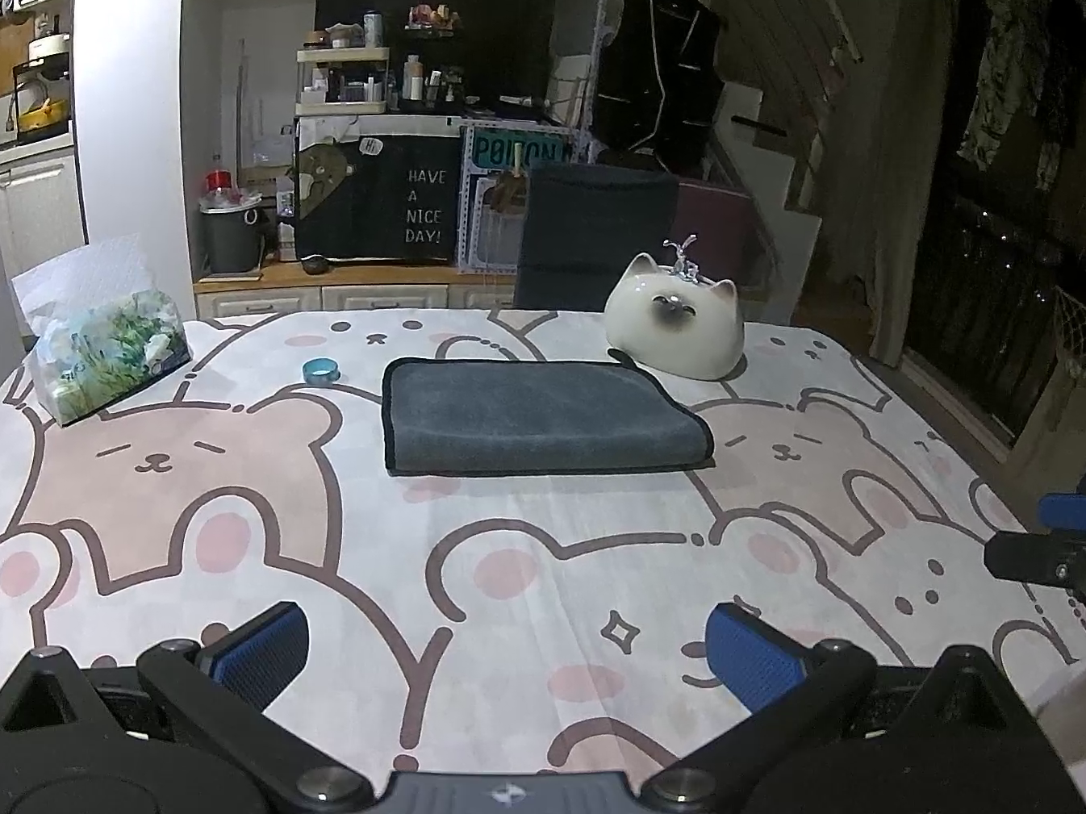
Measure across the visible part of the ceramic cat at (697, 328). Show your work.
Actual size ≈ 17.8 cm
Opposite edges: (617, 280), (742, 355)
Size in the image = √((742 − 617)² + (355 − 280)²) = 146 px
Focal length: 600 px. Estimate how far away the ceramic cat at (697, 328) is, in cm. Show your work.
Depth = focal length × actual size ÷ size in the image = 600 × 17.8 ÷ 146 = 73.2 cm
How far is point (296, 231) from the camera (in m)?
2.09
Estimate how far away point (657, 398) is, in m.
0.62
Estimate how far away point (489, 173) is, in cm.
200.6
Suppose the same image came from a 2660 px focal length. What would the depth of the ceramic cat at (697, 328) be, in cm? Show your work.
Depth = focal length × actual size ÷ size in the image = 2660 × 17.8 ÷ 146 = 324.3 cm
